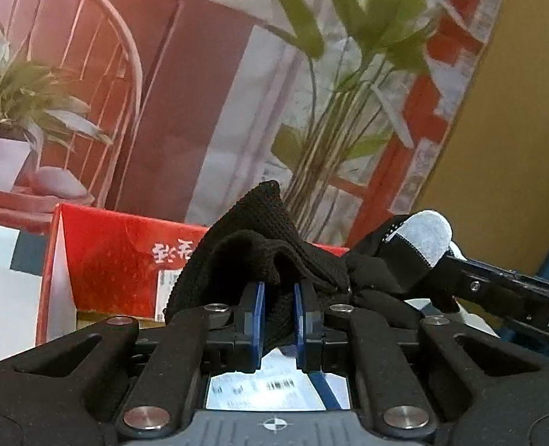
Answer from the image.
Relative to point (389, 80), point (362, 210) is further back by 111 mm.
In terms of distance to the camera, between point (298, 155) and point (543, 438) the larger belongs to point (298, 155).
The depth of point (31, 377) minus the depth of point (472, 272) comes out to -133 mm.
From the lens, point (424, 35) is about 626 mm away.
